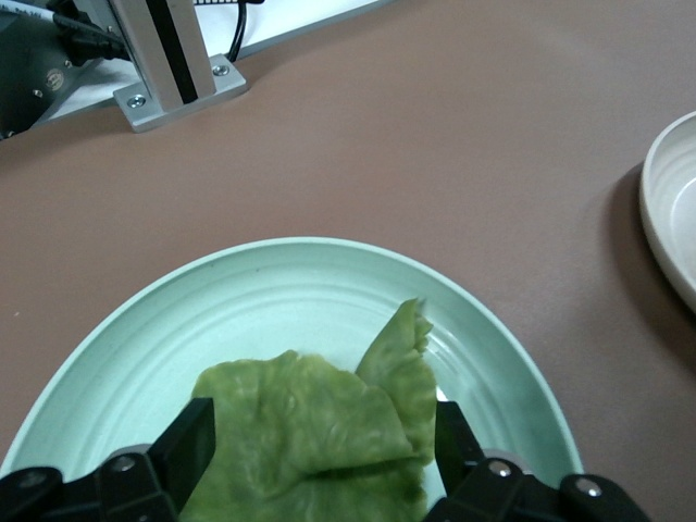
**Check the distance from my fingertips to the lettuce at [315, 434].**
0.011 meters

